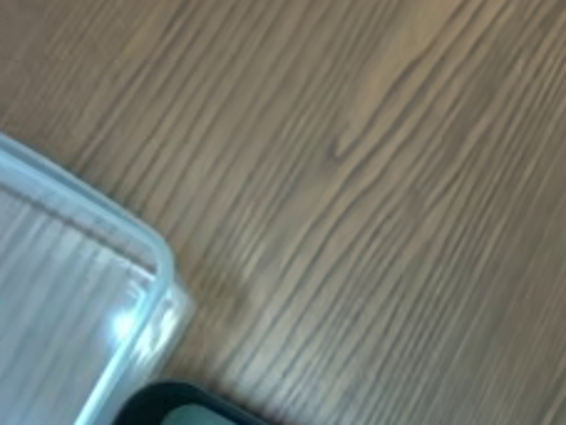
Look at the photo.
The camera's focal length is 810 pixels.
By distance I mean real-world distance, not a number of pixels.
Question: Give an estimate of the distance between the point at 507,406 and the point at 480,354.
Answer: 1.2 in

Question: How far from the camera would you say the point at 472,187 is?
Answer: 16.7 in

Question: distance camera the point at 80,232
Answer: 17.5 in

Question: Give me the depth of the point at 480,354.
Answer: 15.8 in

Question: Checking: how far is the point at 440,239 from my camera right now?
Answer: 16.5 in

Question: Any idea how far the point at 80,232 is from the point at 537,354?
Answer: 9.7 in

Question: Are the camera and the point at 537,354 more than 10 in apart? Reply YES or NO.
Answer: YES

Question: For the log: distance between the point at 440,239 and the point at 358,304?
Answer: 2.2 in

